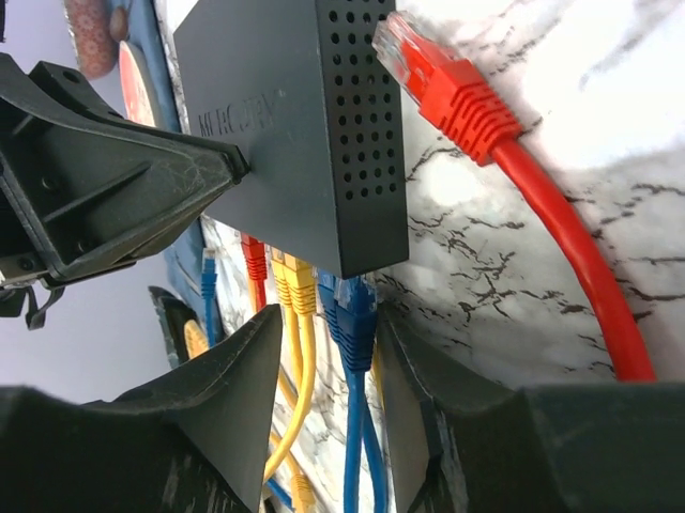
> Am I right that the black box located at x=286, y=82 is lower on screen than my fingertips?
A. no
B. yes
A
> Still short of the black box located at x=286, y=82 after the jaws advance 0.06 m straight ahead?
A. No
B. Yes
A
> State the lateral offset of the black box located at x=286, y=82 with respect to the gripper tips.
left 11 mm
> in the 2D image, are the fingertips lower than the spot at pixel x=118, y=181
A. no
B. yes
B
